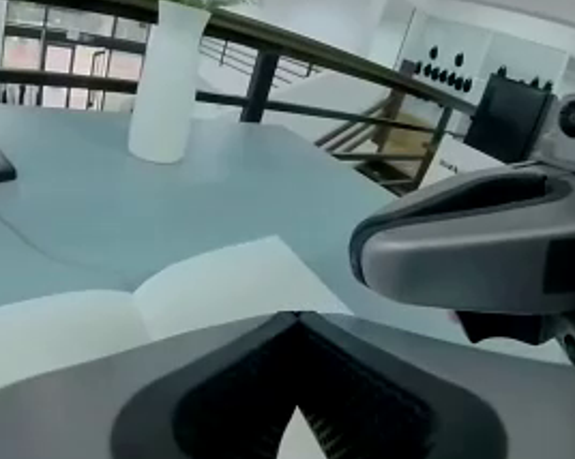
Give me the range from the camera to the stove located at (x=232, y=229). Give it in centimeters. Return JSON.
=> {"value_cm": null}
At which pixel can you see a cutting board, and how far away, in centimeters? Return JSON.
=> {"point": null, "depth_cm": null}
